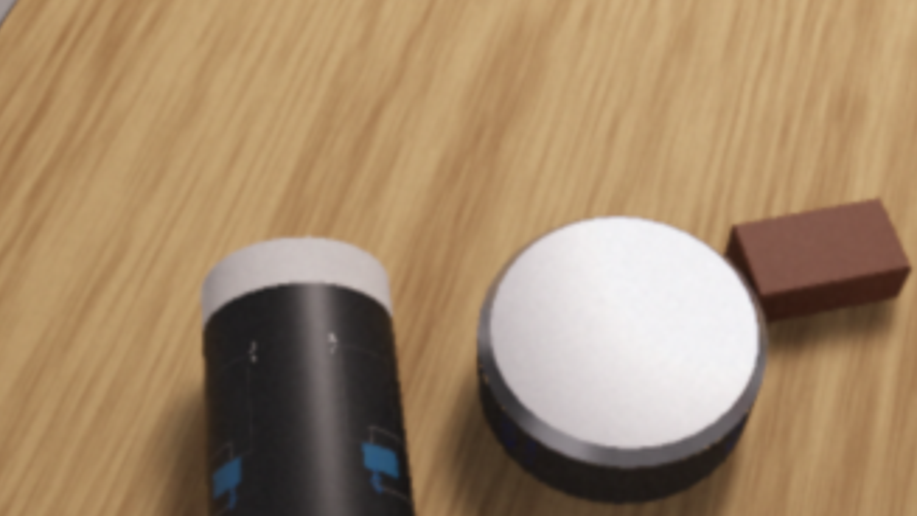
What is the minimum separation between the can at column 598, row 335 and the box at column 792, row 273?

About 0.7cm.

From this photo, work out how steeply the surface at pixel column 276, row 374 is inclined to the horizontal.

About 10°.

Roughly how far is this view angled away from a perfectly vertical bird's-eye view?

About 34°.

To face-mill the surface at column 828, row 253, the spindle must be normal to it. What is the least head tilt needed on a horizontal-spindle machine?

About 90°.

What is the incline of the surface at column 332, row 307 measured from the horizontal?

About 25°.

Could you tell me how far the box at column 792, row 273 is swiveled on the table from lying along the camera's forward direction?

About 80°.

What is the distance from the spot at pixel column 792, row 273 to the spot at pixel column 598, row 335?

About 7.2cm.

